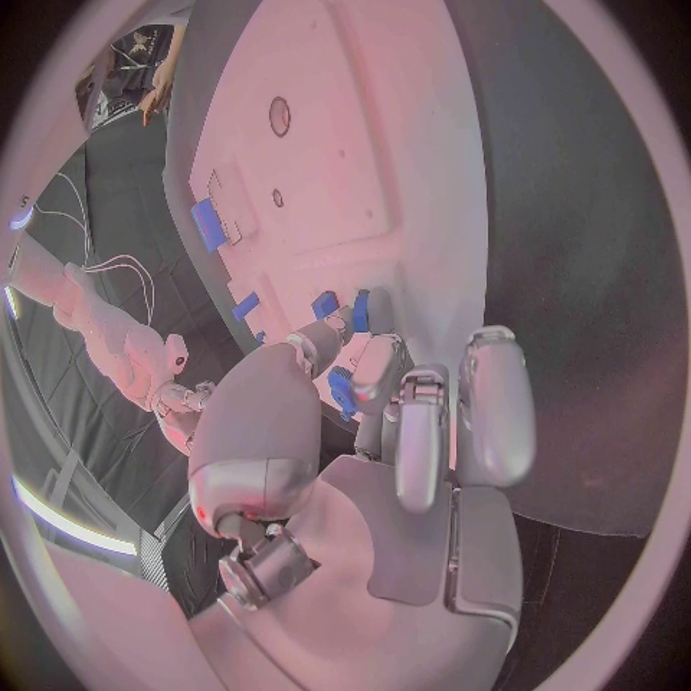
Given the point at (196, 324) and the point at (209, 271), the farther one from the lens is the point at (196, 324).
The distance of the point at (421, 166) from the point at (373, 186) is about 2.7 centimetres.
The camera is separated from the point at (373, 186) by 9.2 centimetres.
Between the point at (442, 305) and the point at (507, 258), the one lying at greater depth is the point at (442, 305).
